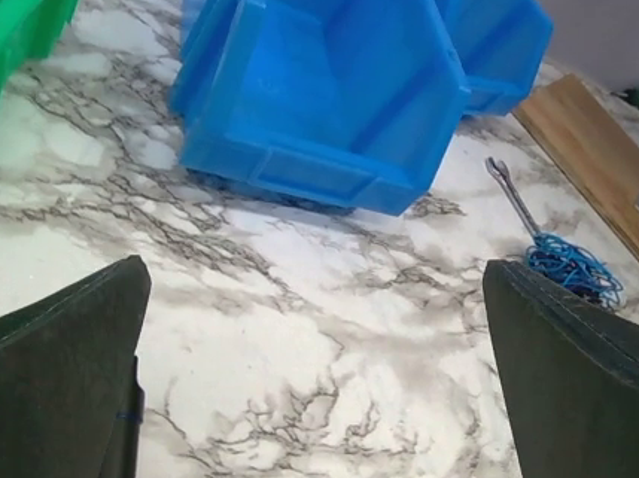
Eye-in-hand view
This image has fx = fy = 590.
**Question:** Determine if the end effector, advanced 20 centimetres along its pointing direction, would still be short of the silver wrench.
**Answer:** yes

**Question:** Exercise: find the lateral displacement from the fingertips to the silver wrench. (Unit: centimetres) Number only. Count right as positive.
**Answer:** +15.1

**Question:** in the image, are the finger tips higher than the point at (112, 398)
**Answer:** yes

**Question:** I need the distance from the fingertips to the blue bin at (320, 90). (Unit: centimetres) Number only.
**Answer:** 32.8

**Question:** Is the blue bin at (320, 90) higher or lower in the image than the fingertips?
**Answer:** higher

